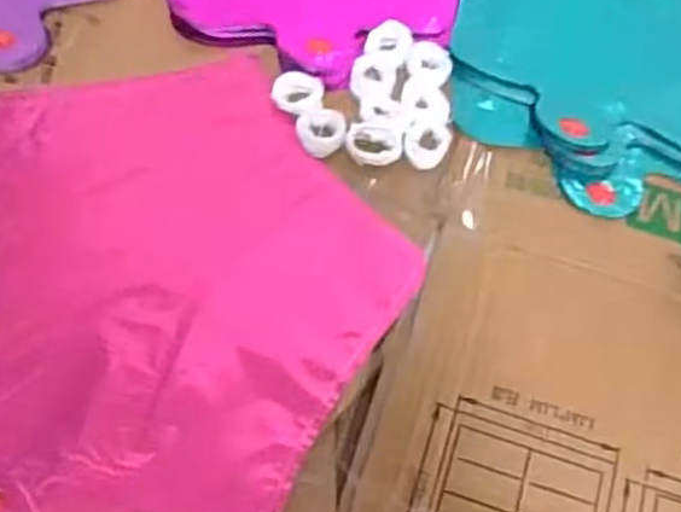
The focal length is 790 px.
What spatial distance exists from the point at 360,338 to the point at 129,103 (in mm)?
189

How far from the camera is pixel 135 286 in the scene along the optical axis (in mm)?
376

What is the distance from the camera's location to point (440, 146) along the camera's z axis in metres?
0.422

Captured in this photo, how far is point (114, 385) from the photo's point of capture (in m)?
0.345

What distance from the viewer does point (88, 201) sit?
15.75 inches

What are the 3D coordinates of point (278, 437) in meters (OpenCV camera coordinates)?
(-0.027, 0.079, 0.337)

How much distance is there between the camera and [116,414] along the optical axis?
337mm

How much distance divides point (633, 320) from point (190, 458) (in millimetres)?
218

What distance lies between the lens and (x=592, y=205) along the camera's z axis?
41.3 centimetres

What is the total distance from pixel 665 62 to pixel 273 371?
1.039ft

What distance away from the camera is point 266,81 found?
1.453ft

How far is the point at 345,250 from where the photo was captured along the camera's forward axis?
0.383 m

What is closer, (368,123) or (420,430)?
(420,430)

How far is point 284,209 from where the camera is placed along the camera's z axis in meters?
0.396

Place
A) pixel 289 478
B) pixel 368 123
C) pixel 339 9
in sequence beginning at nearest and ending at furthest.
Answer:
pixel 289 478 < pixel 368 123 < pixel 339 9

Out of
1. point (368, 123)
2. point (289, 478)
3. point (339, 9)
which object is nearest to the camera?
point (289, 478)

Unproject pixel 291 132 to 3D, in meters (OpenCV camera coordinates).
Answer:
(-0.026, -0.065, 0.421)

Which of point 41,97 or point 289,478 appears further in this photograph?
point 41,97

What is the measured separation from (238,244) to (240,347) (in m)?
0.055

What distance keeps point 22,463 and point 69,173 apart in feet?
0.509

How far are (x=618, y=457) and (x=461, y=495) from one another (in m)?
0.074

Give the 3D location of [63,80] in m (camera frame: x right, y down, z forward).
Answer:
(-0.154, -0.097, 0.439)

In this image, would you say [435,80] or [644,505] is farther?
[435,80]
